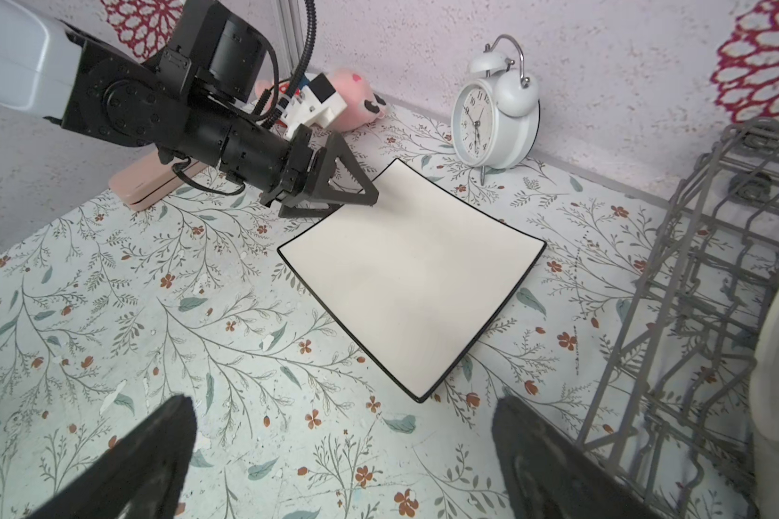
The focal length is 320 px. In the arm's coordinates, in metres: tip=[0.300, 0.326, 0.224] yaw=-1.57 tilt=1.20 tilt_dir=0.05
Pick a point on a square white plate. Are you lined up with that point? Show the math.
Square white plate: at (413, 268)
Spot straight below the gripper: (374, 490)
Error right in the image ≈ 0.058 m
Error up in the image ≈ 0.189 m
Image right, in the arm's axes = (cos(yaw), sin(yaw)) = (cos(-1.57), sin(-1.57)) = (0.001, -1.000)
Image up, in the arm's axes = (-sin(yaw), cos(yaw)) = (1.000, 0.001)
Move = error right × image right + error up × image up = 0.058 × (0.001, -1.000) + 0.189 × (1.000, 0.001) = (0.189, -0.058) m
Goal = tip + move = (0.300, 0.326) + (0.189, -0.058) = (0.489, 0.268) m
Distance to move = √(0.189² + (-0.058)²) = 0.198 m
Lined up (within 0.02 m)? 0.198 ≥ 0.02, so no
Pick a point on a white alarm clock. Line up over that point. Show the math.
White alarm clock: at (498, 107)
Spot straight below the gripper: (374, 490)
Error right in the image ≈ 0.166 m
Error up in the image ≈ 0.311 m
Image right, in the arm's axes = (cos(yaw), sin(yaw)) = (cos(-1.57), sin(-1.57)) = (0.001, -1.000)
Image up, in the arm's axes = (-sin(yaw), cos(yaw)) = (1.000, 0.001)
Move = error right × image right + error up × image up = 0.166 × (0.001, -1.000) + 0.311 × (1.000, 0.001) = (0.311, -0.166) m
Goal = tip + move = (0.300, 0.326) + (0.311, -0.166) = (0.611, 0.160) m
Distance to move = √(0.311² + (-0.166)²) = 0.353 m
Already lined up (within 0.02 m)? 0.353 ≥ 0.02, so no
